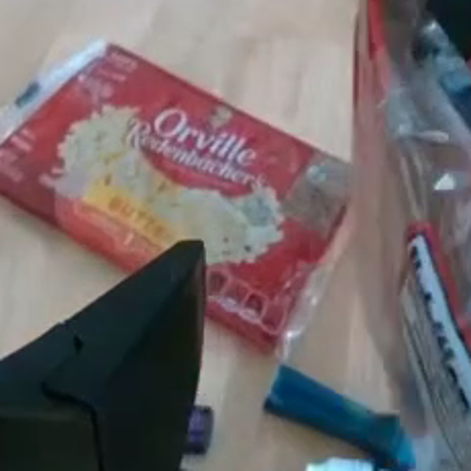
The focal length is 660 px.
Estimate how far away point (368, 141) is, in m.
0.109
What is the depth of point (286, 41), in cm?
38.8
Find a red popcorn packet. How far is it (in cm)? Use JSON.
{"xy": [158, 182], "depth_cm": 30.9}
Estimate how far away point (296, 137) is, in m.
0.353
